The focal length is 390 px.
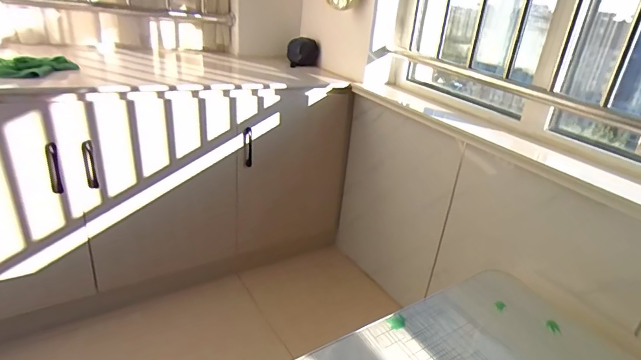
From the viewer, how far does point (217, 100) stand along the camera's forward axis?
1.203 m

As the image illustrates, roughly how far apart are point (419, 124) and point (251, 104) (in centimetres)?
52.9

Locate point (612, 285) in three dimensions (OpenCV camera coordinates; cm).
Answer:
(63.5, 22.9, 77.8)

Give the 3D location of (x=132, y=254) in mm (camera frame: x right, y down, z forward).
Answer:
(-554, 224, 1277)

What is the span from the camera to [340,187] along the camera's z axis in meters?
1.610

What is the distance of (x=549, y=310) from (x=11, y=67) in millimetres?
1269

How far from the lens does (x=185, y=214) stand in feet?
4.320

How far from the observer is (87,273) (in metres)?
1.216

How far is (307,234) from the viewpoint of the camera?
1604mm

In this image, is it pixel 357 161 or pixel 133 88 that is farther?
pixel 357 161

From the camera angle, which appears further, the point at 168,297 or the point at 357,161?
the point at 357,161

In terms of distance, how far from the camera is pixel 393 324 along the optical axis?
2.168 ft

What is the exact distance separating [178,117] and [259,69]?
42.2 cm

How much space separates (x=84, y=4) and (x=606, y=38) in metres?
1.478

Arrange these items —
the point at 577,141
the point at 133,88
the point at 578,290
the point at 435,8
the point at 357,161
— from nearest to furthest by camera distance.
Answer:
the point at 578,290 → the point at 577,141 → the point at 133,88 → the point at 435,8 → the point at 357,161

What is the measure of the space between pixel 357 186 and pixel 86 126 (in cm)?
90.1

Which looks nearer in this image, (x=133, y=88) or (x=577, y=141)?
(x=577, y=141)

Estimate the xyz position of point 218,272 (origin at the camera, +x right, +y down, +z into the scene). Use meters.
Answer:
(-0.350, 0.330, 1.466)

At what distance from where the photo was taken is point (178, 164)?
120.2 cm

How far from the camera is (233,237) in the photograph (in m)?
1.450

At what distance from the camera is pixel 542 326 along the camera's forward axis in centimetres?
67.9

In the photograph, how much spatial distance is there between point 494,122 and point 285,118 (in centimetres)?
67.9

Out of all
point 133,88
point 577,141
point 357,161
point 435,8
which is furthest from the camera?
point 357,161
